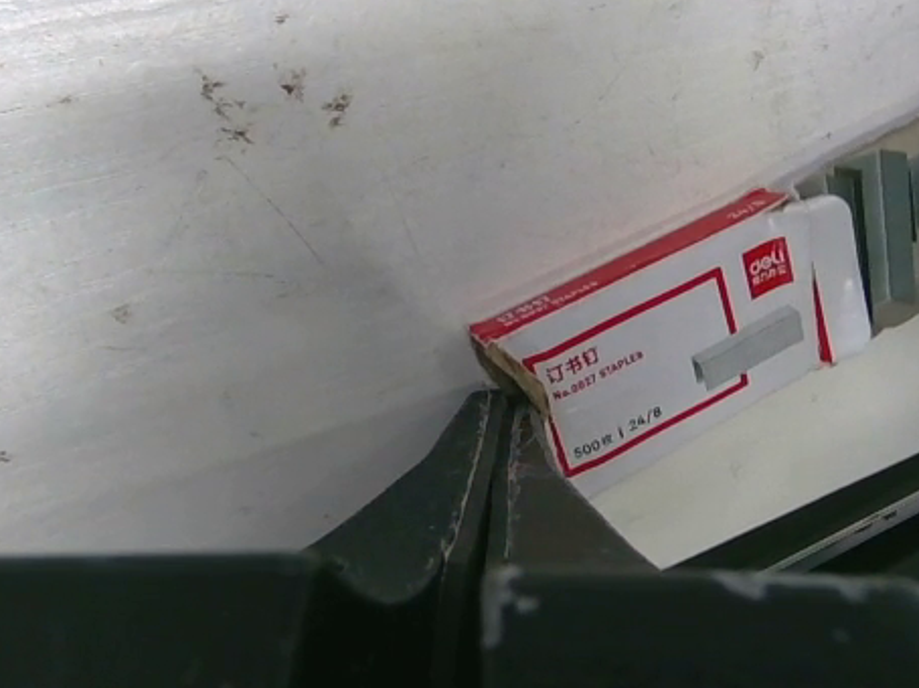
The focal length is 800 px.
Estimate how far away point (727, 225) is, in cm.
15.2
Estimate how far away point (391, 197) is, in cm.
13.3
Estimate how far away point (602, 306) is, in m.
0.145
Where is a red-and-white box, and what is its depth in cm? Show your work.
Position in the image: (650, 347)
Endpoints: (646, 244), (728, 416)
Span in the image = √((728 - 646)² + (416 - 244)²) = 191 px
Actual span ≈ 3.9 cm
Depth = focal length · actual span / span in the image = 800 · 3.9 / 191 = 16.3 cm
